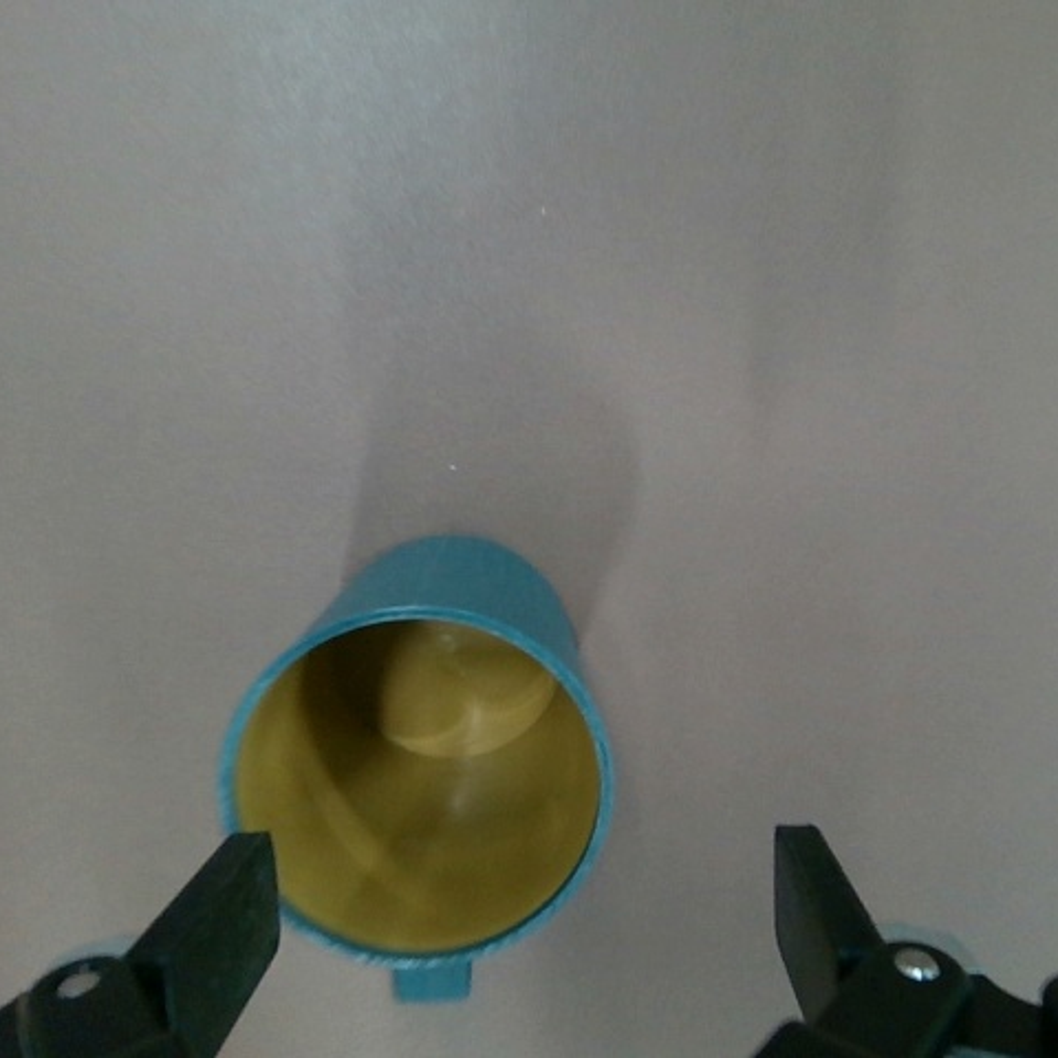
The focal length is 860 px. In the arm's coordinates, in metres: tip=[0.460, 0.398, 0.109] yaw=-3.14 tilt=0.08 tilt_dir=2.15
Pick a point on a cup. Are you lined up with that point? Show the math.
Cup: at (417, 750)
Going straight down, the gripper lands at: (531, 666)
Offset right in the picture: about -0.036 m
Offset up in the picture: about -0.026 m
Picture right, in the arm's axes = (cos(yaw), sin(yaw)) = (cos(-3.14), sin(-3.14)) = (-1.000, -0.002)
Picture up, in the arm's axes = (-sin(yaw), cos(yaw)) = (0.002, -1.000)
Move = offset right * picture right + offset up * picture up = -0.036 * (-1.000, -0.002) + (-0.026) * (0.002, -1.000) = (0.036, 0.026) m
Goal = tip + move = (0.460, 0.398) + (0.036, 0.026) = (0.496, 0.424) m
Distance to move = sqrt(0.036^2 + 0.026^2) = 0.044 m
Lined up (within 0.02 m)? 0.044 >= 0.02, so no
